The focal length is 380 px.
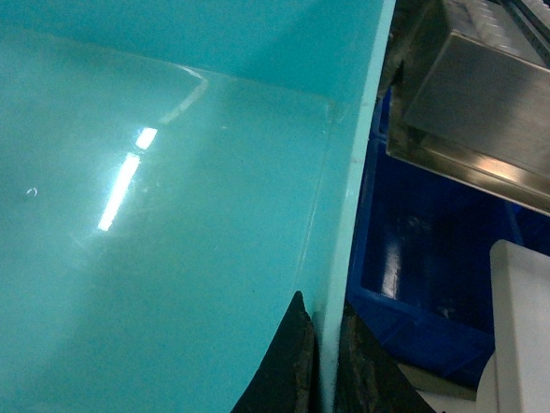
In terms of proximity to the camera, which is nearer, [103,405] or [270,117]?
[103,405]

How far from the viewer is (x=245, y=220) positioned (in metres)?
0.199

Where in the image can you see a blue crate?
[427, 266]

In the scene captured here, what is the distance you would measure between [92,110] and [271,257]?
136 millimetres

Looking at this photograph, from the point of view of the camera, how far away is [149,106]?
0.224 meters

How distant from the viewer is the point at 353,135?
4.19 inches

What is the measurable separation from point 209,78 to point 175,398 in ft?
0.581

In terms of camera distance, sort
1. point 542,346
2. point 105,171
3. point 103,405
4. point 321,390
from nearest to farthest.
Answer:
point 321,390, point 103,405, point 105,171, point 542,346

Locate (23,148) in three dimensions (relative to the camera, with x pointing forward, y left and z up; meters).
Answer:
(0.210, 0.138, 0.032)

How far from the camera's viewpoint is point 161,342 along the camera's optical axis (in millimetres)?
172

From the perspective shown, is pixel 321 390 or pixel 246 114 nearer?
pixel 321 390

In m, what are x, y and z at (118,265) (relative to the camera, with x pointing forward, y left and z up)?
(0.186, 0.077, -0.029)

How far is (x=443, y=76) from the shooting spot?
0.843 ft

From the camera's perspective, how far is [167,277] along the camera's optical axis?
0.608 feet

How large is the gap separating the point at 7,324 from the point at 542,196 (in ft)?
1.212

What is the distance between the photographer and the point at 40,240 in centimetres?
18.9

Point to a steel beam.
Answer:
(493, 116)

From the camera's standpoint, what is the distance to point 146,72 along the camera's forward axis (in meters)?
0.234

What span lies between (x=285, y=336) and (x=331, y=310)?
0.012 metres
